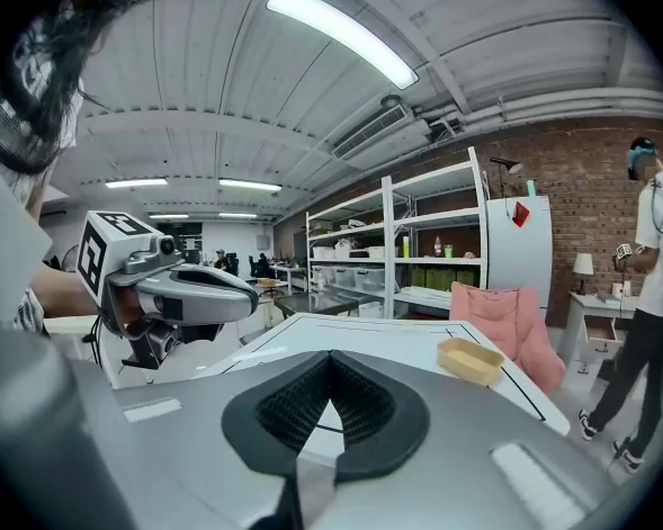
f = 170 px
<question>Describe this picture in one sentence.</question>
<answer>A gripper's dark jaws point toward a white table holding a tan container, with shelves and a brick wall behind it.</answer>
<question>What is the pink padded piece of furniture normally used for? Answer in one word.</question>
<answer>Sitting</answer>
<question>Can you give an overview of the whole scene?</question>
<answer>This is a large indoor workspace with a white ceiling, long lights and a brick wall. A gripper is in the foreground by a white table, and another gripper-like device with black and white markers is on the left. Metal shelves, a pink chair and a small lamp stand further back, and a person in a white top is on the right.</answer>
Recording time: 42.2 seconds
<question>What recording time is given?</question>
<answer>The recording time given is 42.2 seconds.</answer>
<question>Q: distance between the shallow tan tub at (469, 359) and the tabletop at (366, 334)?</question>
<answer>distance from the shallow tan tub at (469, 359) to the tabletop at (366, 334) is roughly 0.36 metres</answer>
